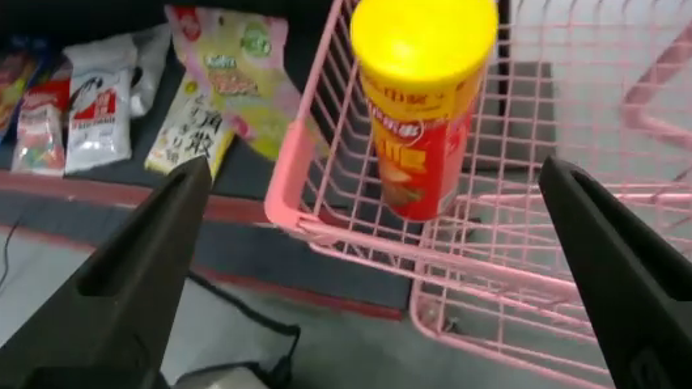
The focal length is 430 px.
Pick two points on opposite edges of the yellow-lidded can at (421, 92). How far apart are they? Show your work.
Actual size ≈ 6.3 cm
Endpoints: (361, 77), (473, 106)
Apparent size = √((473 − 361)² + (106 − 77)²) = 116 px
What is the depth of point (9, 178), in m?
0.777
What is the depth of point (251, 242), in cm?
102.0
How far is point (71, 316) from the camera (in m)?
0.071
